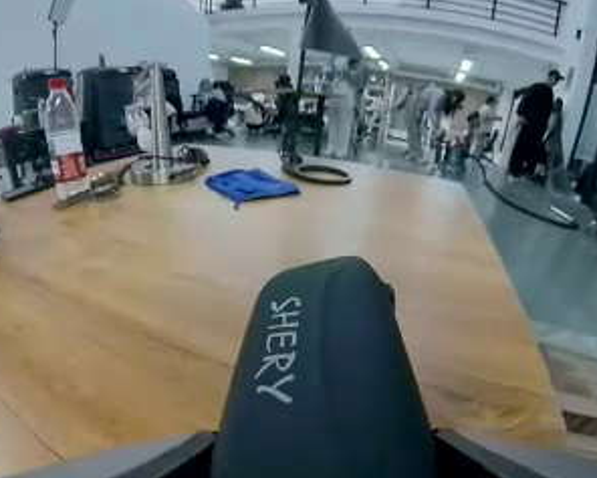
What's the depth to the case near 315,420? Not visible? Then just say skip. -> 81 mm
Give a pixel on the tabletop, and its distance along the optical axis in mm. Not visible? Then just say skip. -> 142,299, 267 mm
